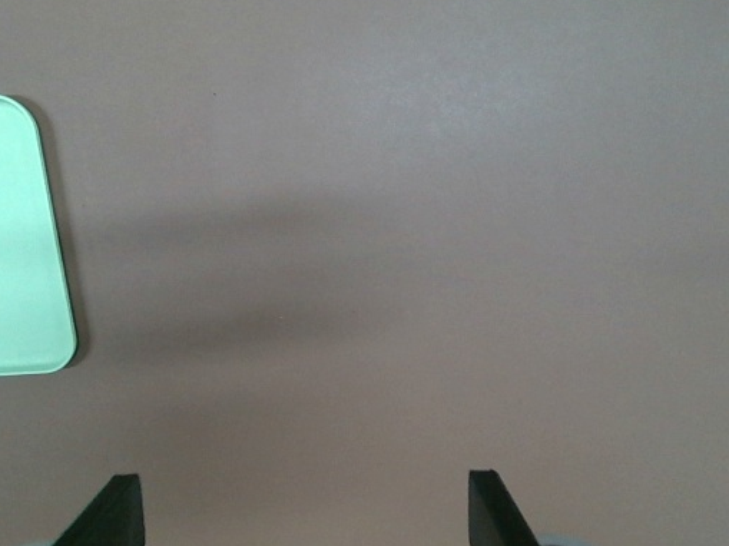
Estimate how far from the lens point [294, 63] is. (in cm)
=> 49.0 centimeters
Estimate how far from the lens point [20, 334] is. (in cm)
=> 53.4 centimeters
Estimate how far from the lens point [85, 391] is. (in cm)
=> 55.5 centimeters
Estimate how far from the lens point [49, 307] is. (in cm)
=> 53.0 centimeters
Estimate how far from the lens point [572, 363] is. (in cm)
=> 55.9 centimeters
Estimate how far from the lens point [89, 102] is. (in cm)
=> 49.2 centimeters
